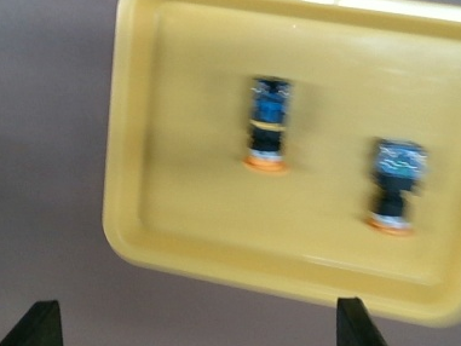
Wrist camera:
Measure how far the yellow tray @ (447, 79) sits above or below the gripper's centerline in the wrist view.
I'd say 3.2 in up.
How far does the arm still need to advance before the fingertips are even with the yellow tray @ (447, 79)?
8.9 in more.
How much do the fingers need to go left or right to get in line with the yellow tray @ (447, 79)?
Probably 7.5 in right.
